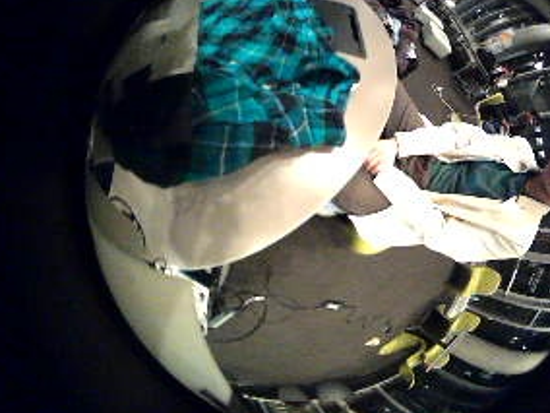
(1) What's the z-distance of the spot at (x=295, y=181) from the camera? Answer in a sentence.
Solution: The depth is 20.1 centimeters.
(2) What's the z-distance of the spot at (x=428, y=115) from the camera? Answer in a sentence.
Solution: The depth is 71.7 centimeters.
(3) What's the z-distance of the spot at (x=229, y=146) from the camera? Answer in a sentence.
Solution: The depth is 17.7 centimeters.
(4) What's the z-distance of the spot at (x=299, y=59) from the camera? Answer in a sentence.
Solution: The depth is 14.0 centimeters.
